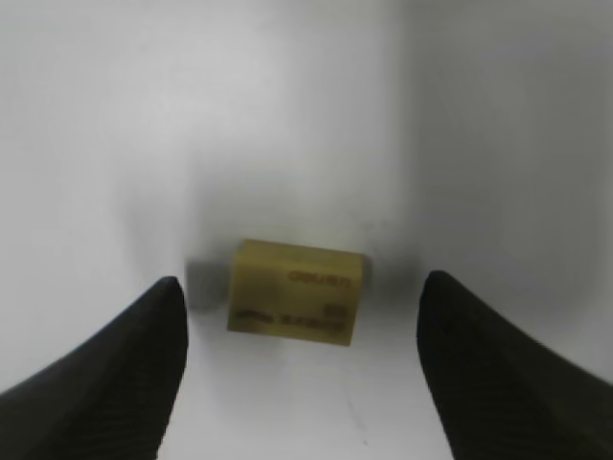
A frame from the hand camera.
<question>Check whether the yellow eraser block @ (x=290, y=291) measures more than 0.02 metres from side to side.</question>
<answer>yes</answer>
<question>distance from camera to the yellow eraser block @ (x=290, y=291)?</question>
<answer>11 centimetres</answer>
